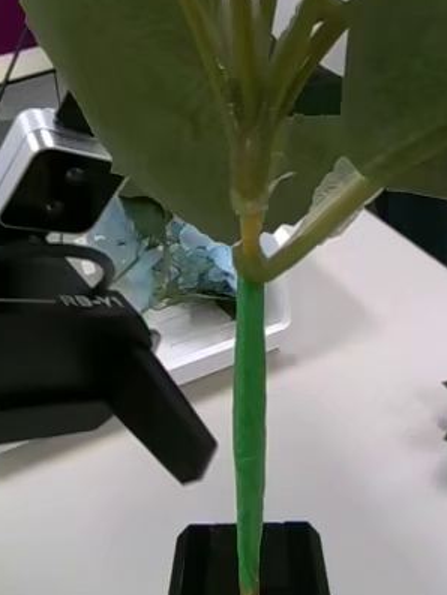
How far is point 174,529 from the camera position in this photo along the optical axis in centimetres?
46.4

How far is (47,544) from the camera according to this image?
47.1 cm

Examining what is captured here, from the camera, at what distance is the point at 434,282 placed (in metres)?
0.673

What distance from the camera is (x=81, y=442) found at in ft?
1.813

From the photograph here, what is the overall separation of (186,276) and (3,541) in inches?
11.67

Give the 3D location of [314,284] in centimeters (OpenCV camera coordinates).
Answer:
(10.9, -1.7, 70.6)

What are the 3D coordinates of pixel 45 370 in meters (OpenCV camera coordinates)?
(-0.072, 0.029, 0.243)

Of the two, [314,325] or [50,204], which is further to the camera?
[314,325]

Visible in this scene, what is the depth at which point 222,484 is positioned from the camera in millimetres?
492

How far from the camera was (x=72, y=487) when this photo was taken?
1.681ft

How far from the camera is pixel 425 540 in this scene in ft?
1.397

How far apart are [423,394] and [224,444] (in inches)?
7.27

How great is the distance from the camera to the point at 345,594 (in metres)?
0.405

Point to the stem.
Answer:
(246,441)

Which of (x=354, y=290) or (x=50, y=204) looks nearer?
(x=50, y=204)

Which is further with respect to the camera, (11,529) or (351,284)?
(351,284)

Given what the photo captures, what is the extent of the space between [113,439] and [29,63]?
152.6 cm

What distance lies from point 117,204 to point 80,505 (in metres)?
0.330
